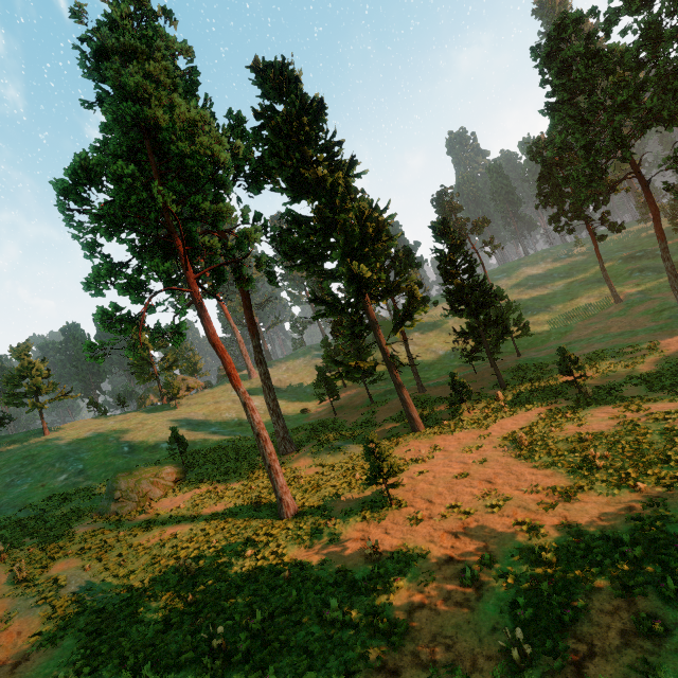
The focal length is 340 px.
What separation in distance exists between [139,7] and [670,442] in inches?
1871

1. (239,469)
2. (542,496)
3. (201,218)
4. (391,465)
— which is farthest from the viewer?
(239,469)

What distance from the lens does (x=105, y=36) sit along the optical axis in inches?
751

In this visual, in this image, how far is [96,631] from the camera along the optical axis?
11445 mm

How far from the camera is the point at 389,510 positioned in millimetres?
16125

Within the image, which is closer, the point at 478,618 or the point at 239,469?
the point at 478,618

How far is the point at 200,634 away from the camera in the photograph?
10.5 metres

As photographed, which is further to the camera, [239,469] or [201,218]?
[239,469]

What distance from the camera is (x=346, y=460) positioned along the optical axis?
24.5 meters

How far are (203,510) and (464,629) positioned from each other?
55.6 ft

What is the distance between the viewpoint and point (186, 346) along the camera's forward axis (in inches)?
2908

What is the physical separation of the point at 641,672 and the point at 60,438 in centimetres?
5381

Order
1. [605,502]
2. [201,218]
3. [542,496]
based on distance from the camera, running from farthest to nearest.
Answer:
[201,218], [542,496], [605,502]

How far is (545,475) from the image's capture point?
1521 centimetres

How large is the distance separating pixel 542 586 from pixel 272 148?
29.4m

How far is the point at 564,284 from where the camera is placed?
61.6m

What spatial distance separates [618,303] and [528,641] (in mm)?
49580

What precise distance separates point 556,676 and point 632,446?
11.5 metres

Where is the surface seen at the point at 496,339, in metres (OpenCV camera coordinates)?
(14.16, 0.05, 30.52)

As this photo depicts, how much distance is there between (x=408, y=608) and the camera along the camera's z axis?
1024 cm

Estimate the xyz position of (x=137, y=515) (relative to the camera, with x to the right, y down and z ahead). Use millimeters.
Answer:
(-13190, 11528, 22156)

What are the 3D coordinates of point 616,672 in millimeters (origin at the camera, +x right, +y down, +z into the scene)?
(5641, 6784, 6902)

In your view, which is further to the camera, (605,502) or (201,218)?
(201,218)
